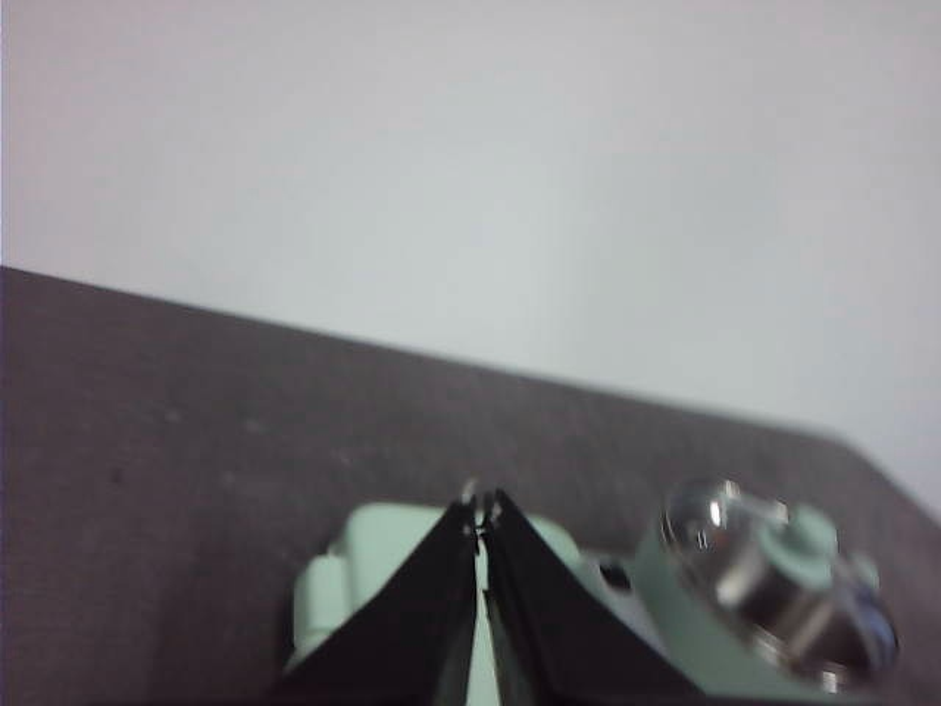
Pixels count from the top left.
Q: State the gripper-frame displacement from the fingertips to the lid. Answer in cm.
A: 17.9 to the right; 20.2 down; 24.5 forward
